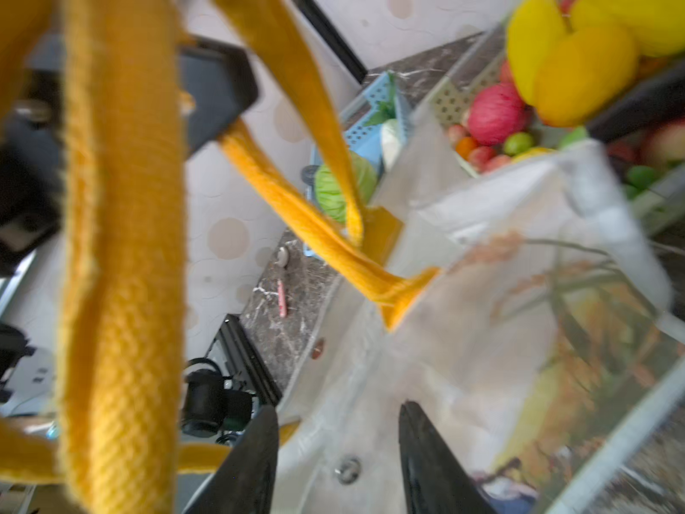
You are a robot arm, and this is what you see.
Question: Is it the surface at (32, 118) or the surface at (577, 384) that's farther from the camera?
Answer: The surface at (577, 384)

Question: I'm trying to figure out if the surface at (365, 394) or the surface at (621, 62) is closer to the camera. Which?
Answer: The surface at (365, 394)

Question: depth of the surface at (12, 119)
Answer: 8.5 cm

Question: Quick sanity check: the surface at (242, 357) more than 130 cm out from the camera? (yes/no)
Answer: No

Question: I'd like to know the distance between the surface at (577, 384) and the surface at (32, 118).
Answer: 27.3 cm

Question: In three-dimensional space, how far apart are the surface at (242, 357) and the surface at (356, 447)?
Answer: 57.1 cm

